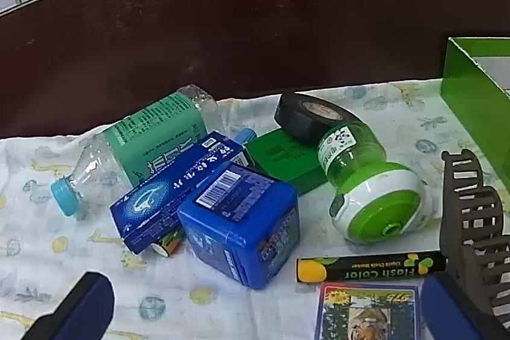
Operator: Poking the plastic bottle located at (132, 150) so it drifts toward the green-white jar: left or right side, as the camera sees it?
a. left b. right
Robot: a.
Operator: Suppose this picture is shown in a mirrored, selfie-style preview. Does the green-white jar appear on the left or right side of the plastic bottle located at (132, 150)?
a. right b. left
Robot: b.
